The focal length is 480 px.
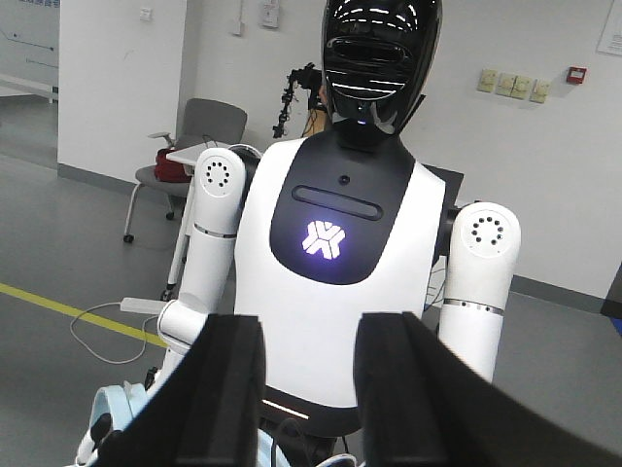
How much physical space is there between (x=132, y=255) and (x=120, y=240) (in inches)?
9.51

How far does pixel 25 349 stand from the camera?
6.661 ft

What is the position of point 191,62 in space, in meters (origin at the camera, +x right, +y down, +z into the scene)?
(-0.890, -1.166, 3.632)

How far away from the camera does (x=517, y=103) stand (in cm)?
320.8

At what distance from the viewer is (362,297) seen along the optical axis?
671mm

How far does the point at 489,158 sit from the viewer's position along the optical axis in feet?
10.990

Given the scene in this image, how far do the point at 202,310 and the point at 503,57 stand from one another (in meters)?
2.967

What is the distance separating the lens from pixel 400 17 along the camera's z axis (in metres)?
0.598

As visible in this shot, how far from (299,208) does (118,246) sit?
265.0 cm

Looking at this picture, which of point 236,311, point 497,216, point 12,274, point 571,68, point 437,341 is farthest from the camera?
point 571,68

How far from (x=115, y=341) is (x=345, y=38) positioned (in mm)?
1976

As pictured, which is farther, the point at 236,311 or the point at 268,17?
the point at 268,17

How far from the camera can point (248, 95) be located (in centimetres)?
366.9

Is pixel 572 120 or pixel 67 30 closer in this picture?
pixel 572 120

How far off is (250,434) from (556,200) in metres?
3.634

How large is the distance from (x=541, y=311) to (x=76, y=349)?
2.841m

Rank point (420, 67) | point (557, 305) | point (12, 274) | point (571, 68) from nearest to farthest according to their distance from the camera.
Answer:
1. point (420, 67)
2. point (12, 274)
3. point (571, 68)
4. point (557, 305)

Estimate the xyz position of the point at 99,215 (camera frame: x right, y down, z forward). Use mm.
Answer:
(-1522, -9, 3483)

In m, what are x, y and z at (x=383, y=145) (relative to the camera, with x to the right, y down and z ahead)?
(0.113, -0.109, 0.729)

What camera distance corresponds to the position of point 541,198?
10.892 feet

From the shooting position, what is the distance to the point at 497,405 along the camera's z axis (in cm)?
8.1

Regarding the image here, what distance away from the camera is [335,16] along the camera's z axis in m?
0.615

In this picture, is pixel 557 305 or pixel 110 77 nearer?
pixel 557 305
